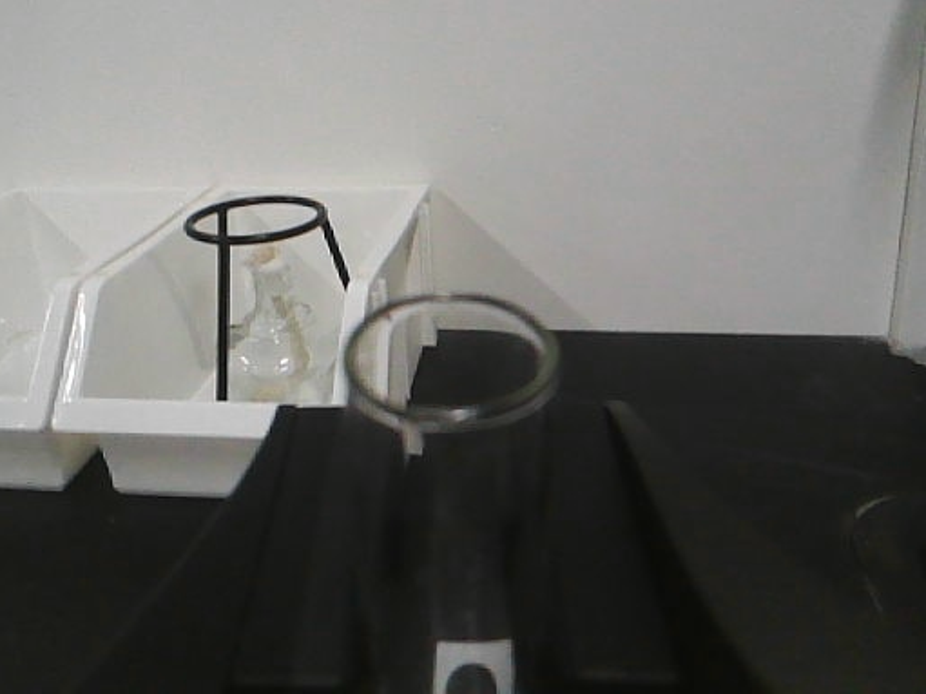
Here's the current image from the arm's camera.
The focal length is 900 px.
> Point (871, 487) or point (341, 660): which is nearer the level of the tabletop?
point (871, 487)
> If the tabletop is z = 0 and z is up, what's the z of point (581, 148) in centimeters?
13.1cm
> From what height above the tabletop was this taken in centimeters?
28.5cm
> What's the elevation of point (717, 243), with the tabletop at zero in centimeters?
6.4cm
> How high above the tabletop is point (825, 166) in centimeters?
11.7cm
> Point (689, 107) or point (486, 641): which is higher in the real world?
point (486, 641)
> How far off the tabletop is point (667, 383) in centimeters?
0.0cm
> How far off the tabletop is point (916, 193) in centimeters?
10.1cm
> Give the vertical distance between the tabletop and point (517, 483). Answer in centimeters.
22.7cm
